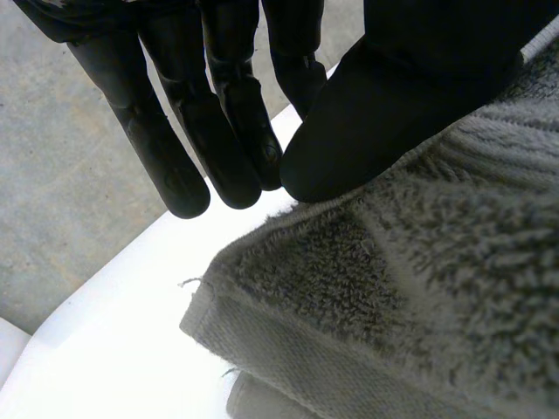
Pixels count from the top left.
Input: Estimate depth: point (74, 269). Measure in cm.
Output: 46.6 centimeters
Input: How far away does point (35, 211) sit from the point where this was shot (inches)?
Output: 17.1 inches
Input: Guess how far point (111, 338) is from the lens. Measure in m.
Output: 0.322 meters
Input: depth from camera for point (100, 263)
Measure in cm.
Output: 47.5 centimeters
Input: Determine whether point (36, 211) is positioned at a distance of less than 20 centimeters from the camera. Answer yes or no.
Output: No
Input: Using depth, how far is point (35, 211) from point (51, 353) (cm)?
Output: 18.2 centimeters
